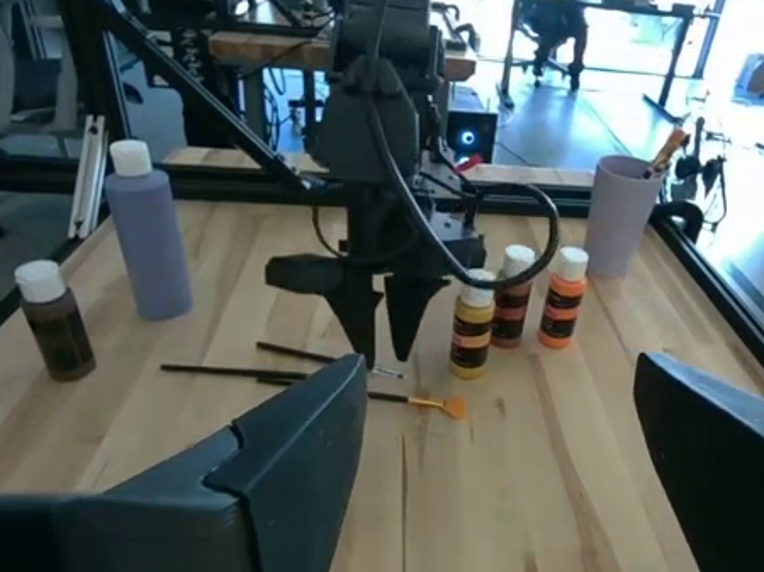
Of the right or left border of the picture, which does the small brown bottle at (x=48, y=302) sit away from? Right
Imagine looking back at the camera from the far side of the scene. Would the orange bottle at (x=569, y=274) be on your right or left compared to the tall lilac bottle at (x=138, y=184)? Left
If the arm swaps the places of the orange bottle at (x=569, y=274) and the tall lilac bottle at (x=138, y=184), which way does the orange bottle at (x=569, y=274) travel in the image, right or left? Left
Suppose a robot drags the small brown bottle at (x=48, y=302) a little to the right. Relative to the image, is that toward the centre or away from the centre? Toward the centre
